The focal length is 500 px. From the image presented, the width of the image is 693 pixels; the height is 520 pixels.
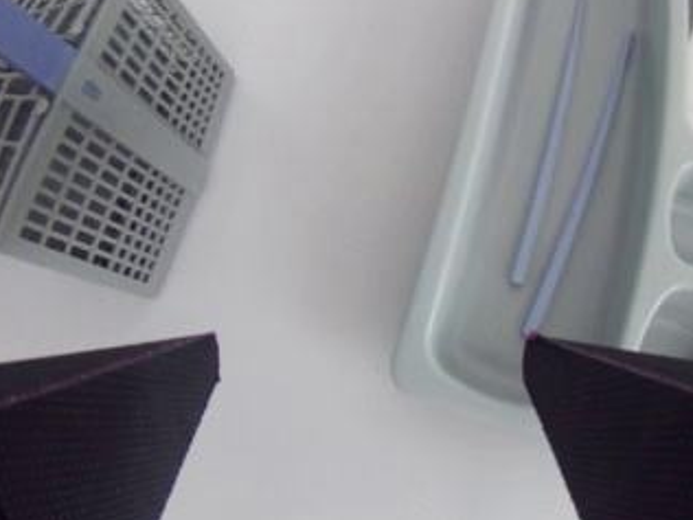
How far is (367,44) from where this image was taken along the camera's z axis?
26.5 centimetres

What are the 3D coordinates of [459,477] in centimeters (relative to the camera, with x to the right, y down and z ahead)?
(4.8, 9.7, 20.3)

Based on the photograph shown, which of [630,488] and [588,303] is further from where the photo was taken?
[588,303]

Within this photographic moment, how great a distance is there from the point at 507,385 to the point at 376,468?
0.070 metres

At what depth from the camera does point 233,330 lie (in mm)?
246

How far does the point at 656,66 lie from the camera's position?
0.608 feet

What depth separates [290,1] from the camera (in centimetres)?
28.9

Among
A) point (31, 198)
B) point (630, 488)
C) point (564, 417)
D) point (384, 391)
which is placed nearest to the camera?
point (630, 488)

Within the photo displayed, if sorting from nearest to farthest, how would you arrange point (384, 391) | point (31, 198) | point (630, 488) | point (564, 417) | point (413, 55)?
point (630, 488) < point (564, 417) < point (31, 198) < point (384, 391) < point (413, 55)

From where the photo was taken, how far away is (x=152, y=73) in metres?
0.207

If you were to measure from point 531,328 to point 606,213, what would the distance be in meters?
0.064

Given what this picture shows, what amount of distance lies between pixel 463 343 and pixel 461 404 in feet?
0.127

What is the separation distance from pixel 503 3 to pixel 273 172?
0.474ft

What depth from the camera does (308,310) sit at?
0.238 meters

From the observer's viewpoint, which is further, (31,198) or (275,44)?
(275,44)

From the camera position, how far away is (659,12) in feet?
0.611

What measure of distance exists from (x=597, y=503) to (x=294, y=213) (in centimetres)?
20.5

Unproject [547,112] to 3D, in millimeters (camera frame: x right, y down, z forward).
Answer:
(100, -72, 227)

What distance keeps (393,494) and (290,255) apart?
0.125 metres

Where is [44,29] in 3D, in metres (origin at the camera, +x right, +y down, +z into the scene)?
(-0.109, -0.078, 0.140)

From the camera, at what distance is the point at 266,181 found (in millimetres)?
260

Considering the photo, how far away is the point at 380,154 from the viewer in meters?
0.247

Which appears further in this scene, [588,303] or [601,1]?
[601,1]
